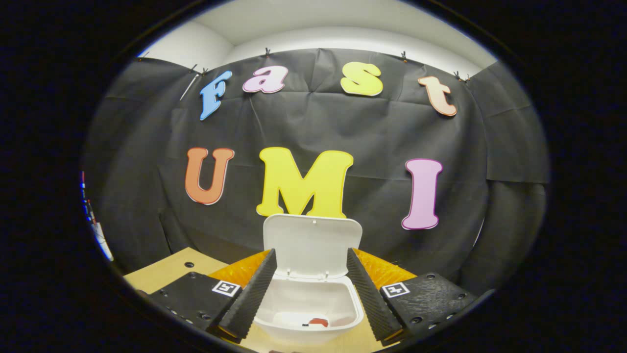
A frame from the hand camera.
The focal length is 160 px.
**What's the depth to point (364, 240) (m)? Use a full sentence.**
In this image, the depth of point (364, 240) is roughly 0.513 metres.

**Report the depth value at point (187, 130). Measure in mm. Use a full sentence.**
From the viewpoint of this photo, point (187, 130) is 587 millimetres away.

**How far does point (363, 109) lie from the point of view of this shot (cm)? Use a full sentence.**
Along the camera's viewing axis, point (363, 109) is 52.6 centimetres out.

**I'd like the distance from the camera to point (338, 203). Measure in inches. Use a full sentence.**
From the viewpoint of this photo, point (338, 203) is 21.0 inches away.

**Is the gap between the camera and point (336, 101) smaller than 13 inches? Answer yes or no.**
No.

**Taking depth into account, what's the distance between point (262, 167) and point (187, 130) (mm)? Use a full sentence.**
From point (262, 167) to point (187, 130) it is 555 millimetres.

